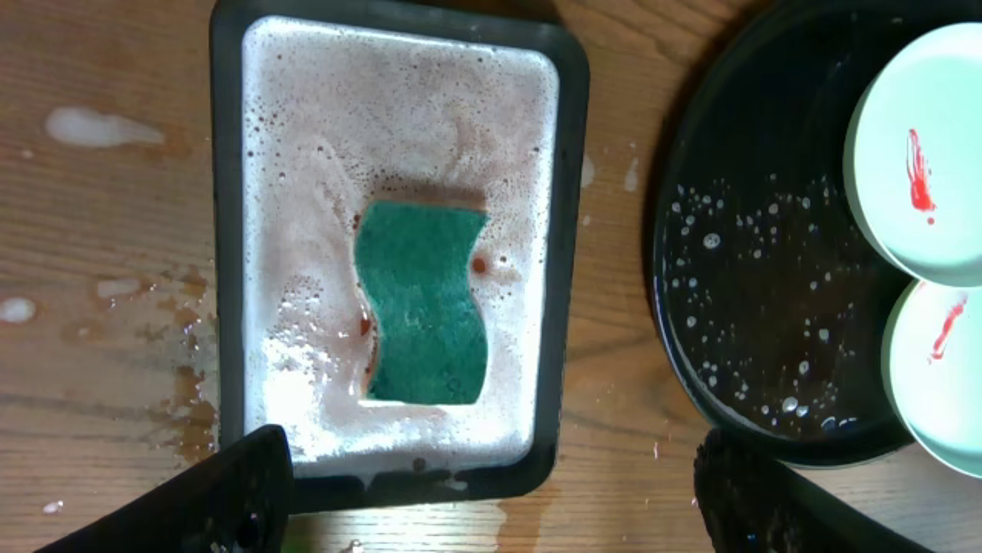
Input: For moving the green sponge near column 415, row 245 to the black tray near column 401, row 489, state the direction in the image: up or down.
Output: Down.
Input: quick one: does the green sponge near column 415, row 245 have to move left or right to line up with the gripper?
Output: Right.
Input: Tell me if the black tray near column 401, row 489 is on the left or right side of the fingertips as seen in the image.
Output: Left.
